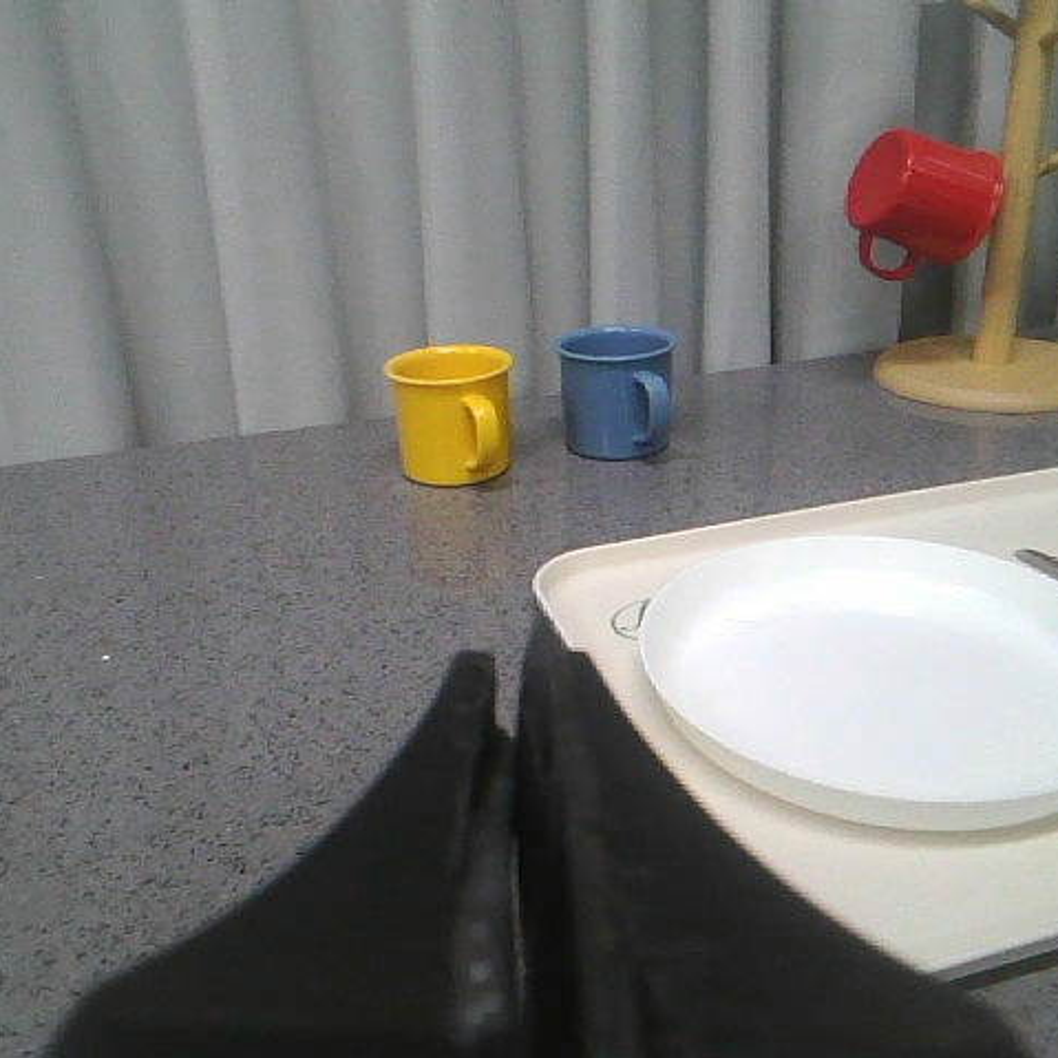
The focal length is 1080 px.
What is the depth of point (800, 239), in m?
0.822
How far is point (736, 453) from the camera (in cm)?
66.7
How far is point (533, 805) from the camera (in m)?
0.099
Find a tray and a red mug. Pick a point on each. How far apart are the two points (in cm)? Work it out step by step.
Tray: at (959, 904), depth ~ 31.5 cm
Red mug: at (926, 193), depth ~ 67.4 cm
Gap in the image plane ~ 32.4 cm
Depth gap = 67.4 - 31.5 = 35.9 cm
Straight-line distance = sqrt(gap in the image plane**2 + depth gap**2) = sqrt(32.4**2 + 35.9**2) = 48.4 cm
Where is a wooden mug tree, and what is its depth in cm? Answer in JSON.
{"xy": [990, 374], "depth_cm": 74.8}
